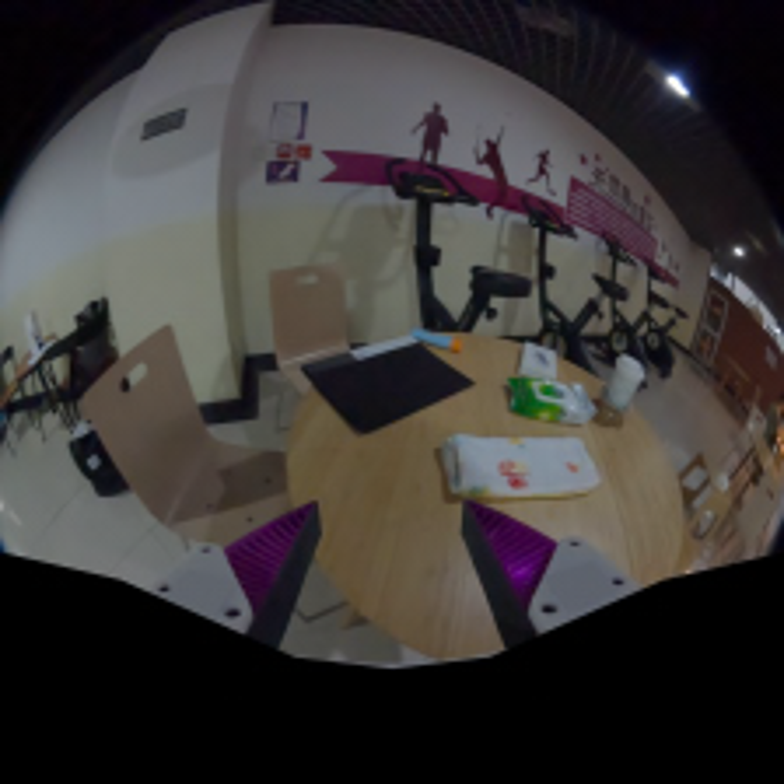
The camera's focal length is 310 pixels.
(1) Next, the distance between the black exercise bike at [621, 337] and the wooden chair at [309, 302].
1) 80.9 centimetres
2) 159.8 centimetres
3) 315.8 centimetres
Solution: 3) 315.8 centimetres
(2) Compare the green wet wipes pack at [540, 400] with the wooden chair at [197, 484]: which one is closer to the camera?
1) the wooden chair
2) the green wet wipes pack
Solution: 2) the green wet wipes pack
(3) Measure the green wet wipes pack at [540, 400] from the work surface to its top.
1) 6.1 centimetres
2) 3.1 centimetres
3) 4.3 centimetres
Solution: 3) 4.3 centimetres
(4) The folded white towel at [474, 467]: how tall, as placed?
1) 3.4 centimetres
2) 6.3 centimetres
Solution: 1) 3.4 centimetres
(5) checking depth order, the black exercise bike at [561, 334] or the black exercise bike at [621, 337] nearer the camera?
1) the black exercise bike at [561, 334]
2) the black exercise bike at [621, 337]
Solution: 1) the black exercise bike at [561, 334]
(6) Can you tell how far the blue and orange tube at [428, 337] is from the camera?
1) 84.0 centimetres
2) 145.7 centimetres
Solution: 1) 84.0 centimetres
